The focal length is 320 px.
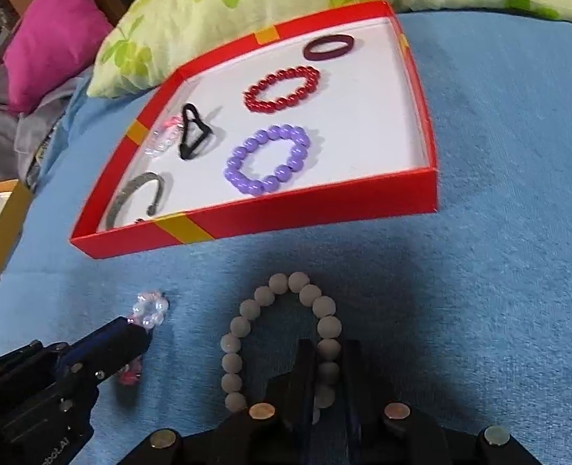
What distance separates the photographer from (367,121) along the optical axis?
19.3cm

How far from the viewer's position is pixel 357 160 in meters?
0.178

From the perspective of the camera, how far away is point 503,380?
3.61 inches

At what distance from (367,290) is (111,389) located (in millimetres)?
167

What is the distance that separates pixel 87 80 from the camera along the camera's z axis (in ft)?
1.918

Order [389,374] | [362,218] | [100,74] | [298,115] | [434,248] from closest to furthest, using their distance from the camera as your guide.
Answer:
[389,374], [434,248], [362,218], [298,115], [100,74]

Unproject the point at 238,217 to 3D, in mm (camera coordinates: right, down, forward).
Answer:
(-25, -8, 167)

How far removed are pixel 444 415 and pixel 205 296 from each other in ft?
0.428

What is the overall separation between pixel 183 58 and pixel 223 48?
0.244 feet

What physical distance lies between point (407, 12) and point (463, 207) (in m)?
0.294

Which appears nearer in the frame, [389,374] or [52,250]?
[389,374]

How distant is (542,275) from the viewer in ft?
0.345

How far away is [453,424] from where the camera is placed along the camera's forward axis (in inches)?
3.60

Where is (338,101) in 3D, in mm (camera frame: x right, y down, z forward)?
(35, -94, 216)

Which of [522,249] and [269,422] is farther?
[522,249]

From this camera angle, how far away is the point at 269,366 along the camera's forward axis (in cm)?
13.4

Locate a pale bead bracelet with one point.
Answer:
(277,293)

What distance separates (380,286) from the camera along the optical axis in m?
0.134
